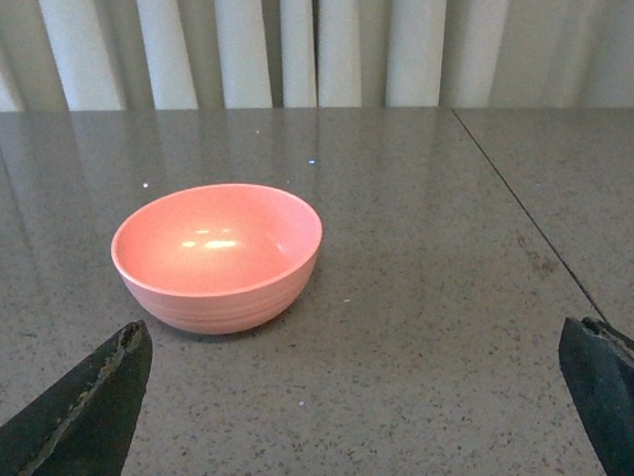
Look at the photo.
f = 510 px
### Judge whether the deep round pink bowl near 216,253 lies more than 0.2m away from the camera.
yes

### The spot at 373,444 and the spot at 357,216: which one is nearer to the camera?
the spot at 373,444

### From where the camera sits, does the spot at 494,323 lie nearer than the spot at 305,394?
no

### Range to the spot at 93,212? Use metres.
0.455m

### What's the depth of the spot at 560,303 in this frame? Use metres.
0.351m

### What's the distance to the spot at 8,331 from the camera position? Use metres.
0.321m

